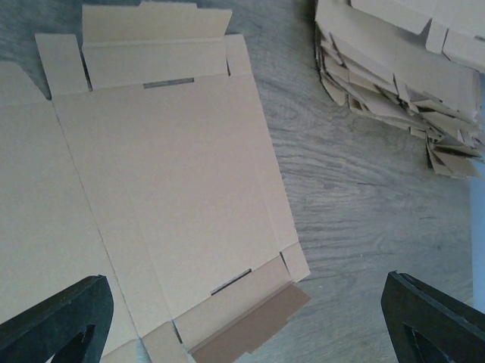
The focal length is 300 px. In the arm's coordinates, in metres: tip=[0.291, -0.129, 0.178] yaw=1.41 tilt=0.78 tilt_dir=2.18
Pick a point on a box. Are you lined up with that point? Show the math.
Box: at (142, 181)
Going straight down, the gripper lands at: (122, 242)
Gap right in the image ≈ 0.014 m
Gap up in the image ≈ 0.049 m
Image right, in the arm's axes = (cos(yaw), sin(yaw)) = (cos(1.41), sin(1.41)) = (0.160, 0.987)
Image up, in the arm's axes = (-sin(yaw), cos(yaw)) = (-0.987, 0.160)
Move = gap right * image right + gap up * image up = 0.014 * (0.160, 0.987) + 0.049 * (-0.987, 0.160) = (-0.046, 0.022) m
Goal = tip + move = (0.291, -0.129) + (-0.046, 0.022) = (0.245, -0.107) m
Distance to move = sqrt((-0.046)^2 + 0.022^2) = 0.051 m
Lined up (within 0.02 m)? 0.051 >= 0.02, so no
